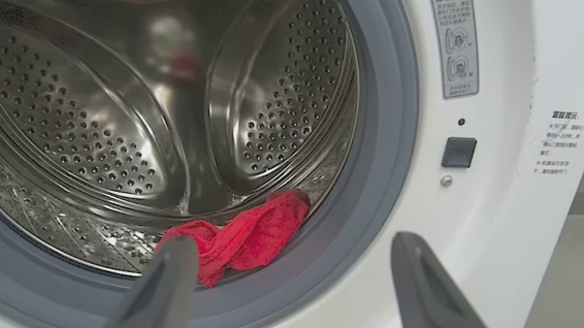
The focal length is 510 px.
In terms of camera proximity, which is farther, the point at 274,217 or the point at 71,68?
the point at 71,68

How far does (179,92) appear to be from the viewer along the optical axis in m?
0.639

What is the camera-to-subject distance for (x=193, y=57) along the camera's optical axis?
62.0 centimetres

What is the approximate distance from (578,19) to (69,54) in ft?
1.673

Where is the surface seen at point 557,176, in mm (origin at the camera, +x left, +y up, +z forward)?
(-184, -9, 347)

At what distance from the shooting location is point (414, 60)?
0.308 meters

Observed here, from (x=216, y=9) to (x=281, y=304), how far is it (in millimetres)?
361

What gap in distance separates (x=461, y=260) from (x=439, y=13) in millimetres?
180

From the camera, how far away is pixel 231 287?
39.0 centimetres

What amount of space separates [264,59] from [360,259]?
0.328 metres

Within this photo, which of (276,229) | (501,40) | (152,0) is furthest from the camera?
(152,0)

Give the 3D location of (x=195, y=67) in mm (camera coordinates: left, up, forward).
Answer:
(119, 119, 627)

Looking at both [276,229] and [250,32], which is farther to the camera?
[250,32]

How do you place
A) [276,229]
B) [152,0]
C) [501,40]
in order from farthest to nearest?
1. [152,0]
2. [276,229]
3. [501,40]

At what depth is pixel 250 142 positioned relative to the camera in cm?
66.4

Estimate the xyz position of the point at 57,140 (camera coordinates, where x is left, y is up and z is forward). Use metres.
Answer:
(0.280, 0.027, 0.601)

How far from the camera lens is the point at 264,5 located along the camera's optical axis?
0.574 metres

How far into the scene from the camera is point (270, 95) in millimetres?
637

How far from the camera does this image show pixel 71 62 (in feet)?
1.905

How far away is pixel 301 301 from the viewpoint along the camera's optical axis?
369mm

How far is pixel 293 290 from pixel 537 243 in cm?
18.1

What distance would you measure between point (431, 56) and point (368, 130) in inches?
2.52
